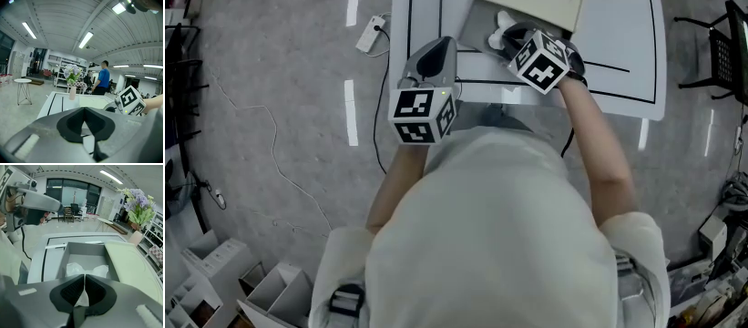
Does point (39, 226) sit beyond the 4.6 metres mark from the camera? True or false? False.
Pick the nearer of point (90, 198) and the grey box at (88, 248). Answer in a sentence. Comparing point (90, 198) with the grey box at (88, 248), the nearer to the camera is the grey box at (88, 248).
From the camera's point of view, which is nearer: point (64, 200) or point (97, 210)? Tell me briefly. Depth-wise, of point (64, 200) and point (97, 210), the nearer is point (64, 200).
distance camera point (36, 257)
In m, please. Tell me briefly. Point (36, 257) appears at a camera distance of 0.17 metres.
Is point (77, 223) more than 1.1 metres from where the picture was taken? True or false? True.
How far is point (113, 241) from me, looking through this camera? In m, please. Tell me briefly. The depth of point (113, 241) is 0.15 metres.
